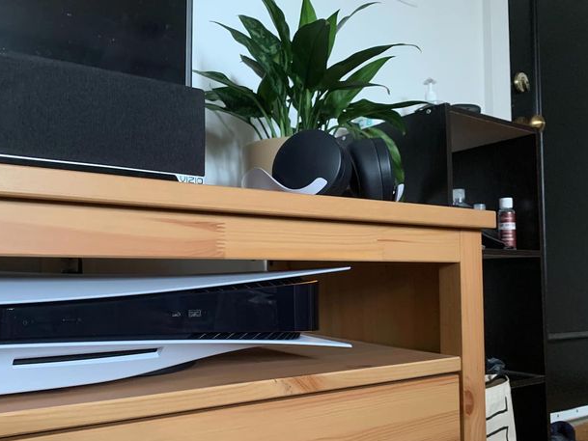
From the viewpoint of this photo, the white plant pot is 43.2 inches away.
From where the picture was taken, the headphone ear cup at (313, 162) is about 36.4 inches away.
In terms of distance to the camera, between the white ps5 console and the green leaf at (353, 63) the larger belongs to the green leaf.
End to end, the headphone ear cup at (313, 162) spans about 3.6 inches.
